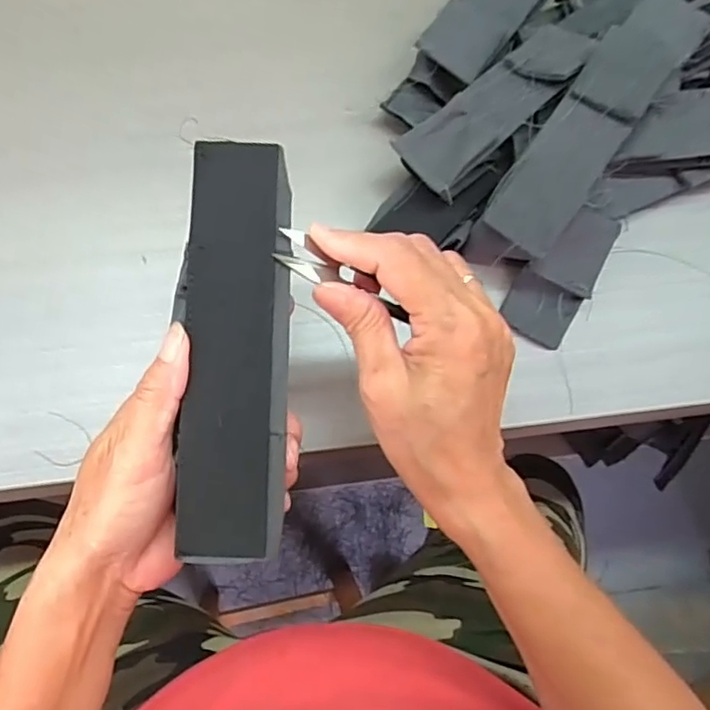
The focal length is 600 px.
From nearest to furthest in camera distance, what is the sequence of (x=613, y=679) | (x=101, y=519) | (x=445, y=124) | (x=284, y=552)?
(x=101, y=519), (x=613, y=679), (x=445, y=124), (x=284, y=552)

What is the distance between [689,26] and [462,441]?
13.02 inches

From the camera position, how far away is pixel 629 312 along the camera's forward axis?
425 mm

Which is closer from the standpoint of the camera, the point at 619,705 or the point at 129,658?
the point at 619,705

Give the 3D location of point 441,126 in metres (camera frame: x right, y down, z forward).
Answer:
(0.052, -0.141, 0.391)

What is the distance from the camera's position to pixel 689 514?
3.513ft

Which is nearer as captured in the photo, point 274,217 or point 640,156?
point 274,217

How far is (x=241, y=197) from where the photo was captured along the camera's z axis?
0.884 feet

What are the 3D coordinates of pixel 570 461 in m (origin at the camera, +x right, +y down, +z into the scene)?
(0.391, 0.198, 1.119)

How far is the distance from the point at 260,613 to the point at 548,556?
698mm

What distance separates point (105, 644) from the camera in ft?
0.869

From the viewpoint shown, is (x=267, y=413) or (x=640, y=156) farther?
(x=640, y=156)

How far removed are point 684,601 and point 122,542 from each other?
1.166 metres

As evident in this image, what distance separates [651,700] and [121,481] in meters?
0.253

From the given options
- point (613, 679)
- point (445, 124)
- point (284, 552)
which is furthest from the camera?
point (284, 552)

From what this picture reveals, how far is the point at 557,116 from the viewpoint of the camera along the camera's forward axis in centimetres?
39.6

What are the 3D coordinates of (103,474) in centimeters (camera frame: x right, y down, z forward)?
(-10.6, 5.0, 24.3)

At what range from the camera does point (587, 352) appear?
1.337ft

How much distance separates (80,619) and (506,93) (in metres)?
0.385

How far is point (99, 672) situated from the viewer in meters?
0.265

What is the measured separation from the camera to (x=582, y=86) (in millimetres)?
396

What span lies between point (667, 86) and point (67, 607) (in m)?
0.445

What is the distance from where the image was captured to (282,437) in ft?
0.838
